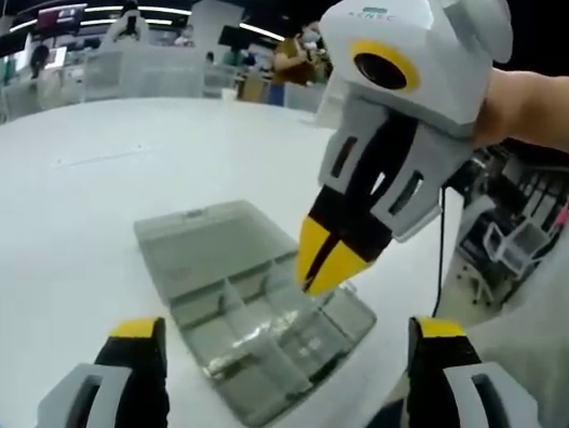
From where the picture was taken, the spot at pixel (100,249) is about 0.209 m away.
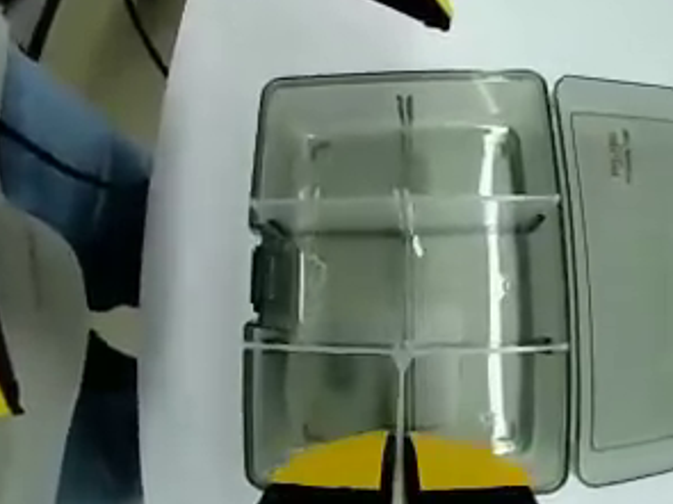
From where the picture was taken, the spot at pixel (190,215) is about 0.237 m away.
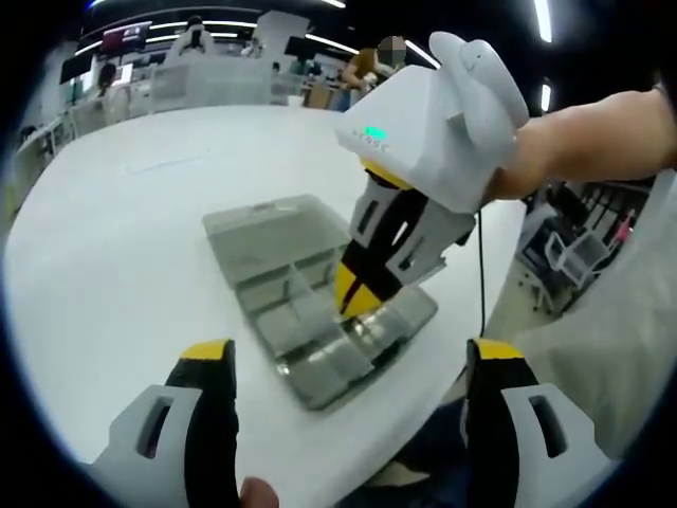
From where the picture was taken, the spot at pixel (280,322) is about 0.205 m away.
